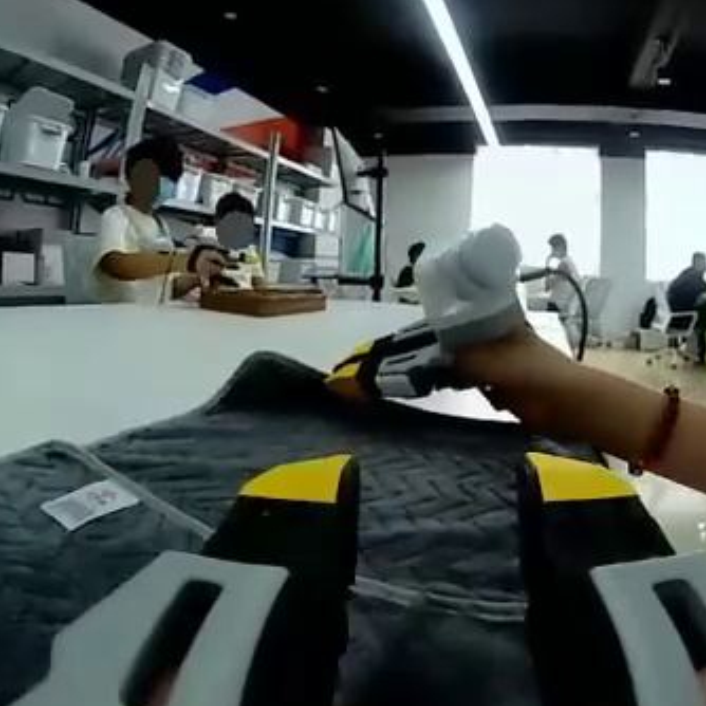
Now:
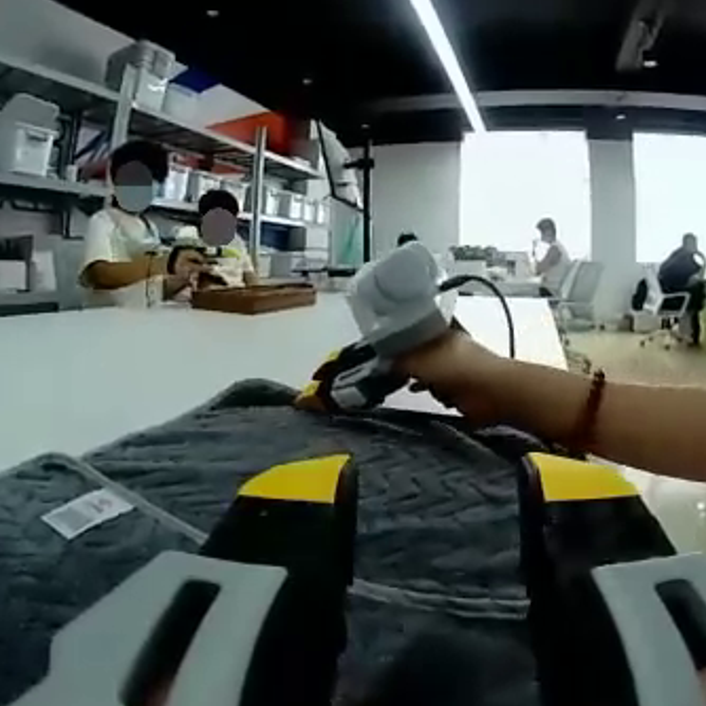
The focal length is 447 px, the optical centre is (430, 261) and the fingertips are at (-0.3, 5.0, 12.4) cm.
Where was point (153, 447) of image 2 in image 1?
[159, 441]
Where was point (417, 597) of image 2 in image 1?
[439, 600]
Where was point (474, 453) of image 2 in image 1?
[493, 458]
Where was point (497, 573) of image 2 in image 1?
[517, 577]
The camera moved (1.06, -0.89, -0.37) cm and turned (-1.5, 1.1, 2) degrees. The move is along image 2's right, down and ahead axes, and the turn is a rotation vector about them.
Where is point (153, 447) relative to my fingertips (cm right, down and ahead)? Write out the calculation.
Same point in image 1: (159, 441)
Lens distortion: too large to triangulate
Depth ≈ 26.7 cm
Right of the camera ≈ -20.8 cm
Down from the camera ≈ 13.9 cm
From the fingertips = (right, down, depth) - fingertips = (-20.8, 13.9, 26.7) - (-0.3, 5.0, 12.4) = (-20.5, 8.9, 14.3) cm
Between the fingers? no
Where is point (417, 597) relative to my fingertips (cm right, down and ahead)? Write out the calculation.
Same point in image 1: (439, 600)
Lens distortion: too large to triangulate
Depth ≈ 14.4 cm
Right of the camera ≈ -0.5 cm
Down from the camera ≈ 13.7 cm
From the fingertips = (right, down, depth) - fingertips = (-0.5, 13.7, 14.4) - (-0.3, 5.0, 12.4) = (-0.2, 8.7, 2.0) cm
Between the fingers? no
